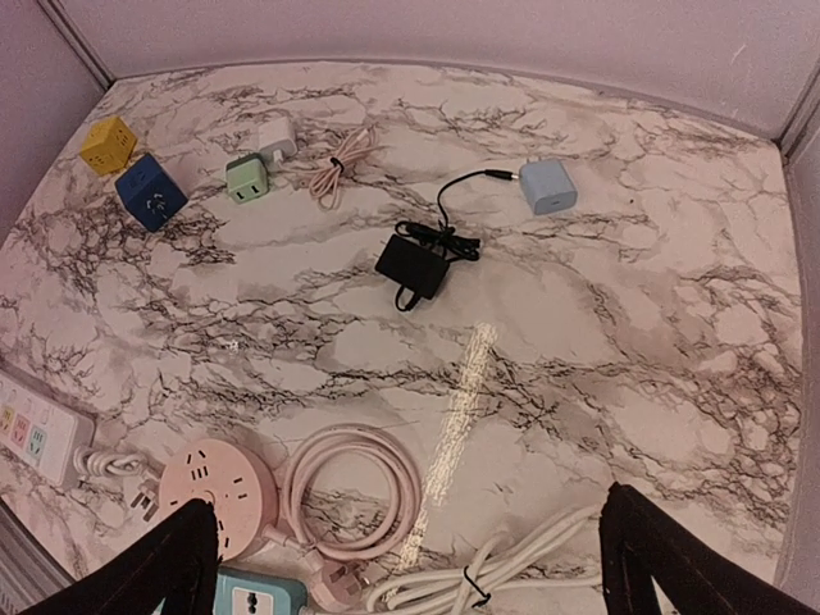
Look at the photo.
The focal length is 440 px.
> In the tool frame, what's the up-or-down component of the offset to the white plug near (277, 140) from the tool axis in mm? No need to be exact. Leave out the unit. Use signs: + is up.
53
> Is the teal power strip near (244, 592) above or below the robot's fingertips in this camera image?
below
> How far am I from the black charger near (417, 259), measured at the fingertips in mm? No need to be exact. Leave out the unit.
269
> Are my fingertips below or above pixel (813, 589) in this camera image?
above
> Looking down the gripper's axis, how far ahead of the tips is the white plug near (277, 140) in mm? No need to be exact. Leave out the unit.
424
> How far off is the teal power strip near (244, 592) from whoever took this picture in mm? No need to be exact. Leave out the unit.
265
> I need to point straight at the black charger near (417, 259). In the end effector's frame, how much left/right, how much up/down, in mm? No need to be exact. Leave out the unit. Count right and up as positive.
14, -32
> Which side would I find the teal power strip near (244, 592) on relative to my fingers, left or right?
left
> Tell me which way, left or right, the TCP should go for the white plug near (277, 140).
left
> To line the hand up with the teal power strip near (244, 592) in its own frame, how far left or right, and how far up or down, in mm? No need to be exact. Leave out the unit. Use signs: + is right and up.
-115, -219
